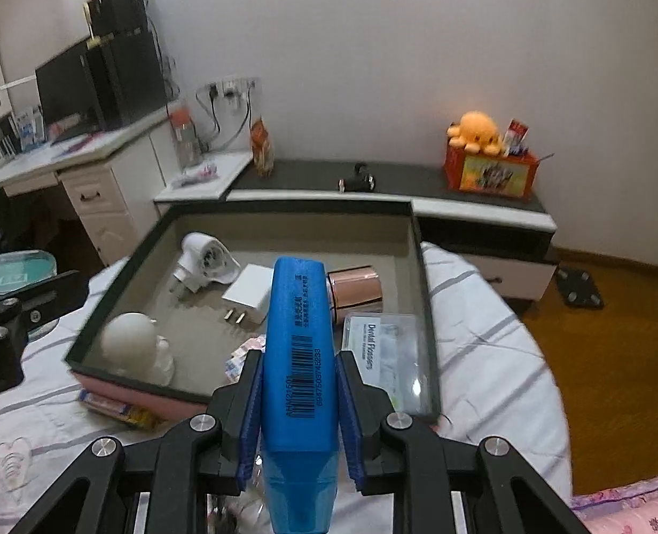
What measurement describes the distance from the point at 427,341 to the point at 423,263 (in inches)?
2.73

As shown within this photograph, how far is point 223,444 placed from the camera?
0.067m

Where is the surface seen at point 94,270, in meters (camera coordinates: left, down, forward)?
(1.299, 0.006, 1.499)

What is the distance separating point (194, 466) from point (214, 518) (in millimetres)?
156

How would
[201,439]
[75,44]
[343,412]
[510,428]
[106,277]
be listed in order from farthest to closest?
[75,44], [106,277], [510,428], [343,412], [201,439]

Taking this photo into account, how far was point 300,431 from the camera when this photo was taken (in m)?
0.090

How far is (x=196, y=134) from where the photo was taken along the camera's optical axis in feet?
4.260

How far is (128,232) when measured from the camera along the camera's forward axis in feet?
3.442

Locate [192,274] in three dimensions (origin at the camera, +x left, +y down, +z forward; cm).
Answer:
(13.2, 0.7, 29.9)

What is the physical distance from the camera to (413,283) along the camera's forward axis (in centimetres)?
28.3

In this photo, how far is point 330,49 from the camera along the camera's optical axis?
1023 mm

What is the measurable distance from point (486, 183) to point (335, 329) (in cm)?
102.5

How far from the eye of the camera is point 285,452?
0.281ft

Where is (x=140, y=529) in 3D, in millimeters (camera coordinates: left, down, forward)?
(102, 148, 117)

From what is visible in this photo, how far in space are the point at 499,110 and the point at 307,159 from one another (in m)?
0.823

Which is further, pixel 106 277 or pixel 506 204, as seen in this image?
pixel 506 204

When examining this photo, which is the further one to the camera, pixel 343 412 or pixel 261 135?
pixel 261 135

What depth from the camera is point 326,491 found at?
90 millimetres

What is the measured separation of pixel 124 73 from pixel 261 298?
1.167 metres

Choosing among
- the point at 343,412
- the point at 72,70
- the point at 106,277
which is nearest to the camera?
the point at 343,412

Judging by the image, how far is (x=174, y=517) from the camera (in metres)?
0.041

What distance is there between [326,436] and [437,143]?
1.312 m

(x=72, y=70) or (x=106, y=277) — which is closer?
(x=106, y=277)
